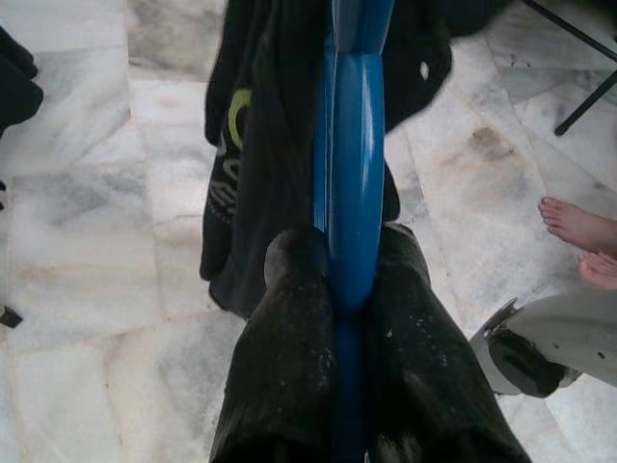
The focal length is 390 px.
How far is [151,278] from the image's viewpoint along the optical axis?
0.749 m

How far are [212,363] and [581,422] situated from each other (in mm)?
767

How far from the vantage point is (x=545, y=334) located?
336mm

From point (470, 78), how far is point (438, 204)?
0.385 meters

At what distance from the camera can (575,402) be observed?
812mm

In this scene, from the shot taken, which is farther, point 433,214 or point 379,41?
point 433,214

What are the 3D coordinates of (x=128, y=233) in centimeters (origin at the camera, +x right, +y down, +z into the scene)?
(-35.6, -0.3, 77.1)

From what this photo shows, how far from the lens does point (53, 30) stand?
0.903 meters

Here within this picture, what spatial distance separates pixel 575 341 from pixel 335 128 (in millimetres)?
336

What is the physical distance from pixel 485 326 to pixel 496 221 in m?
0.561

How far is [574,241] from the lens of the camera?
90.9 centimetres

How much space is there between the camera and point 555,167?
3.167 feet

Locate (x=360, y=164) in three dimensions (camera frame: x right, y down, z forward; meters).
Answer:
(0.009, -0.013, 0.068)

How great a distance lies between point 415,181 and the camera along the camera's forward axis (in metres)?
0.899

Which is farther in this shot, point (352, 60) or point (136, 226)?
point (136, 226)

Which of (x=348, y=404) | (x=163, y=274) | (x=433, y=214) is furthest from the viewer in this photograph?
(x=433, y=214)

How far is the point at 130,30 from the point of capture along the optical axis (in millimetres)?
926

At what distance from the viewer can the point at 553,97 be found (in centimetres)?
102.5

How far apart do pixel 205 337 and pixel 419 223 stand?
1.687ft

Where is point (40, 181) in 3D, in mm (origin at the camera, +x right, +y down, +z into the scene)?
(-544, -110, 785)

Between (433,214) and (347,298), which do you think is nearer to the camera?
(347,298)

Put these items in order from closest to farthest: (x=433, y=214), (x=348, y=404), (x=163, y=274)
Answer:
(x=348, y=404) → (x=163, y=274) → (x=433, y=214)

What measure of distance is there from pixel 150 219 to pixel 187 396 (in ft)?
1.152
